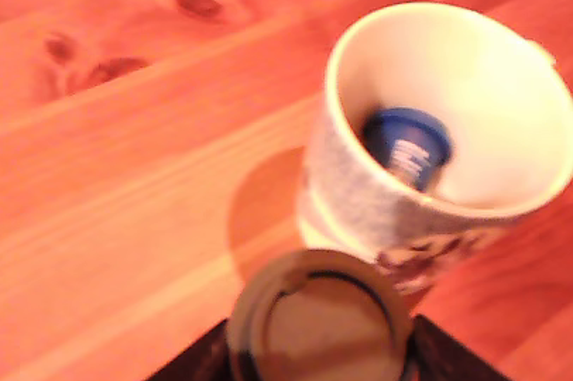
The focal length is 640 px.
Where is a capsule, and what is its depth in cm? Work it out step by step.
Position in the image: (319, 343)
Opposite edges: (231, 351), (411, 344)
Size in the image = √((411 − 231)² + (351 − 344)²) = 180 px
Actual size ≈ 3.3 cm
Depth = focal length × actual size ÷ size in the image = 640 × 3.3 ÷ 180 = 11.7 cm
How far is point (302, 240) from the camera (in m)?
0.26
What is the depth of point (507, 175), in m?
0.23
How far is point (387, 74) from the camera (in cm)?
24.0
